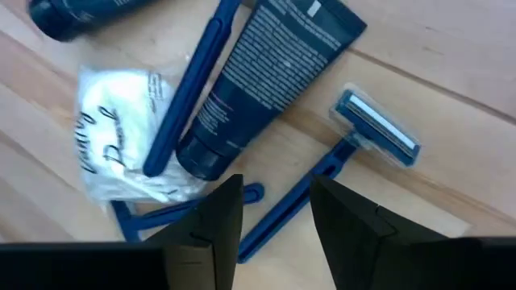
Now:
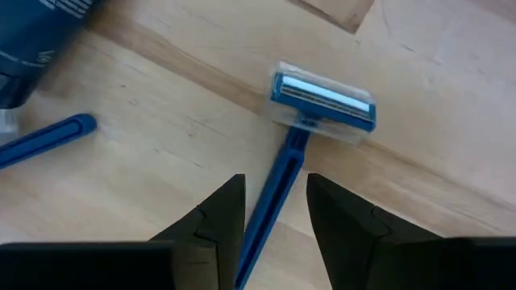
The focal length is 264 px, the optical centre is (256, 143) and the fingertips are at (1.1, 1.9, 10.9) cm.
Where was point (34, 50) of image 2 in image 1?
[246, 137]
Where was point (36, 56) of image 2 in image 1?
[246, 142]
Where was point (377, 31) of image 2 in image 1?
out of view
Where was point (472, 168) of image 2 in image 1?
out of view
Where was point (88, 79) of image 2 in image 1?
[264, 155]
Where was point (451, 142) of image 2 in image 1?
out of view
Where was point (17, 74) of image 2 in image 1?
[230, 155]
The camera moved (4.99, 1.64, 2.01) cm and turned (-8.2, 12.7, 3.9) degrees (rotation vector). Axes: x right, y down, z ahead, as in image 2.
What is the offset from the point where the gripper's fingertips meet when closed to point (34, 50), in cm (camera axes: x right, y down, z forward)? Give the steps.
Match in image 1: (246, 137)
Lens distortion: small
Without the rotation = (246, 137) rotated by (8.2, -12.7, -3.9) degrees = (184, 101)
Disparity in x = 184 - 34 = 150 px
Pixels from centre = 184 - 256 = -72 px
Depth = (focal length * move right - pixels from centre * move ahead) / disparity = (264 * 4.99 - (-72) * 2.01) / 150 = (1317.36 - (-144.72)) / 150 = 1462.08 / 150 = 9.7 cm
Right of the camera = (x - centre x) * depth / focal length = (34 - 256) * 9.7 / 264 = -8.2 cm
Down from the camera = (y - centre y) * depth / focal length = (50 - 143) * 9.7 / 264 = -3.4 cm
Offset = (right, down, depth) - fingertips = (-8.2, -3.4, 9.7) - (1.1, 1.9, 10.9) = (-9.3, -5.3, -1.2) cm
Is that point where the fingertips would close? no
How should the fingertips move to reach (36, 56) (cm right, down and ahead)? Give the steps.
Match in image 1: (246, 142)
Lens distortion: small
Without the rotation = (246, 142) rotated by (8.2, -12.7, -3.9) degrees = (184, 106)
Disparity in x = 184 - 36 = 148 px
Pixels from centre = 184 - 256 = -72 px
Depth = (focal length * move right - pixels from centre * move ahead) / disparity = (264 * 4.99 - (-72) * 2.01) / 148 = (1317.36 - (-144.72)) / 148 = 1462.08 / 148 = 9.9 cm
Right of the camera = (x - centre x) * depth / focal length = (36 - 256) * 9.9 / 264 = -8.2 cm
Down from the camera = (y - centre y) * depth / focal length = (56 - 143) * 9.9 / 264 = -3.3 cm
Offset = (right, down, depth) - fingertips = (-8.2, -3.3, 9.9) - (1.1, 1.9, 10.9) = (-9.3, -5.2, -1.0) cm
Is that point where the fingertips would close? no
